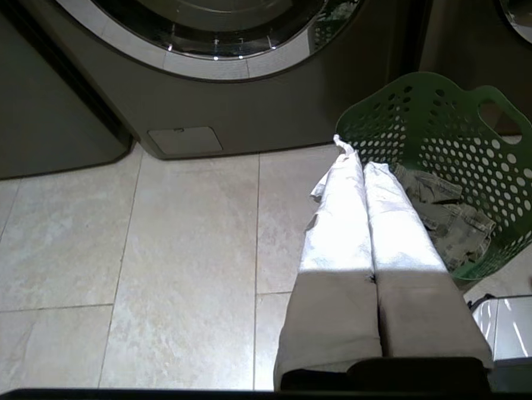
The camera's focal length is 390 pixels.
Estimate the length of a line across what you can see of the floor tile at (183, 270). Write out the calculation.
Physical span ≈ 32.3 cm
Opposite edges: (122, 269), (254, 273)
Apparent span = √((254 - 122)² + (273 - 269)²) = 132 px
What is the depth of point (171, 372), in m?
0.811
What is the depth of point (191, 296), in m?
0.885
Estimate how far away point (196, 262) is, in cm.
92.2
